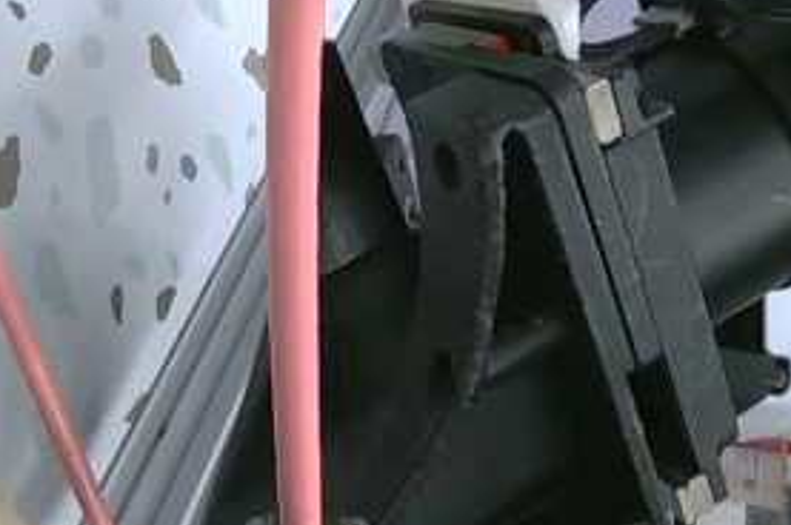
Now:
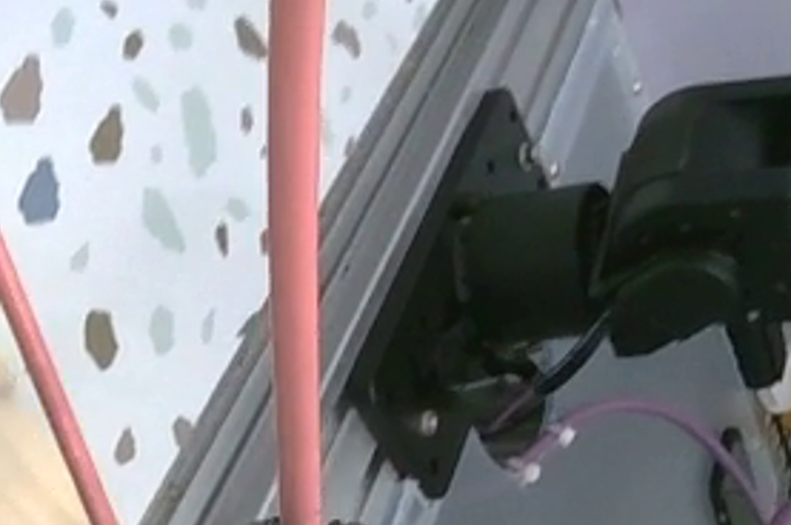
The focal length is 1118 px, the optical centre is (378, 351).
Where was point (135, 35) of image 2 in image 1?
[43, 47]
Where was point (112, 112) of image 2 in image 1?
[10, 143]
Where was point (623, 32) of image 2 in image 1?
hidden
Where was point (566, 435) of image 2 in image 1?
hidden
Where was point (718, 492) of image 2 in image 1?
out of view
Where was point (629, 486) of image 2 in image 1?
out of view
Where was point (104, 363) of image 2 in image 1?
out of view
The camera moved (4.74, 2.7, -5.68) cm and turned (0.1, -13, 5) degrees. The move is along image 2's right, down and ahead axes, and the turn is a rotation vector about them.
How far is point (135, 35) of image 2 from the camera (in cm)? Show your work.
In image 1: (43, 47)
Lens distortion: small
Corrected for the turn = (43, 47) rotated by (-0.1, 13, -5) degrees = (282, 80)
Parallax in x = 282 − 135 = 147 px
Pixels from centre = 282 − 378 = -96 px
Depth = (focal length × move right − pixels from centre × move ahead) ÷ parallax = (1118 × 4.74 − (-96) × (-5.68)) ÷ 147 = (5299.32 − 545.28) ÷ 147 = 4754.04 ÷ 147 = 32.3 cm
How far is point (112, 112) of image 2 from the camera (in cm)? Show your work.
In image 1: (10, 143)
Lens distortion: small
Corrected for the turn = (10, 143) rotated by (-0.1, 13, -5) degrees = (260, 175)
Parallax in x = 260 − 112 = 148 px
Pixels from centre = 260 − 378 = -118 px
Depth = (focal length × move right − pixels from centre × move ahead) ÷ parallax = (1118 × 4.74 − (-118) × (-5.68)) ÷ 148 = (5299.32 − 670.24) ÷ 148 = 4629.08 ÷ 148 = 31.3 cm
